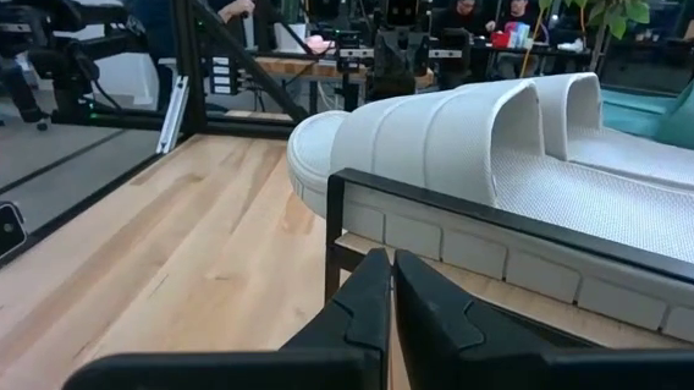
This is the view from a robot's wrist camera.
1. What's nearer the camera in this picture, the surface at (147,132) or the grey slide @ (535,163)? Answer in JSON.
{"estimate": "grey slide @ (535,163)"}
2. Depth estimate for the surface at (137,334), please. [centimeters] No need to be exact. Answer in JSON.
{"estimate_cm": 32}
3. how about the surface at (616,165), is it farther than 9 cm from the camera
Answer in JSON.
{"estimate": true}
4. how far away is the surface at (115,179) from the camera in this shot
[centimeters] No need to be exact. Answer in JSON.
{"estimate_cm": 58}
